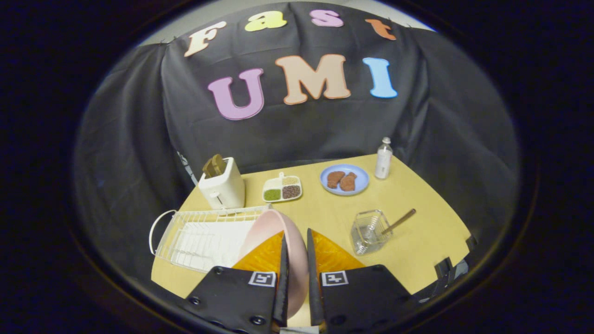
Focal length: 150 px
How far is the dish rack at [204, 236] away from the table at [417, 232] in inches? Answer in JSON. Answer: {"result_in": 27.5}
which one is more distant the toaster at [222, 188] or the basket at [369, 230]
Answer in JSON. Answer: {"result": "toaster"}
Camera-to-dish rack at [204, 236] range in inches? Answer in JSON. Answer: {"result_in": 16.4}
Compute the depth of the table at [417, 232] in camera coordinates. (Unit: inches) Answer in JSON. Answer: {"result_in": 12.6}
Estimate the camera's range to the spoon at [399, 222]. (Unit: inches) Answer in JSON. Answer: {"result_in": 9.7}
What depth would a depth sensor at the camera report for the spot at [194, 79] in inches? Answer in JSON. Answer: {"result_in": 20.2}
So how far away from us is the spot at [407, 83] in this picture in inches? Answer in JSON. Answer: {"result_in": 21.6}
